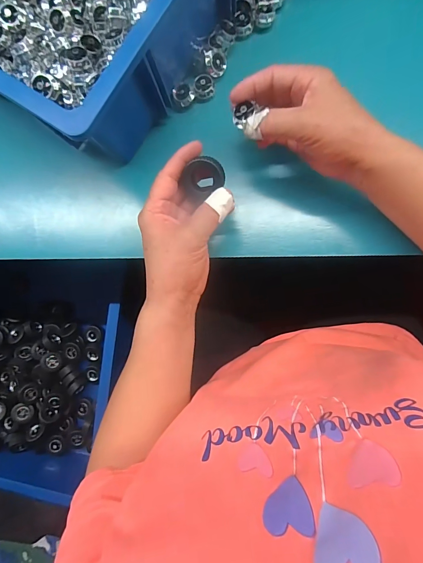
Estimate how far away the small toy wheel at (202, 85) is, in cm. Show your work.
Edges: (203, 73), (203, 101)
Real span ≈ 3.1 cm
Span in the image = 101 - 73 = 28 px
Focal length ≈ 320 px
Distance = focal length · real span / span in the image = 320 · 3.1 / 28 = 35.4 cm
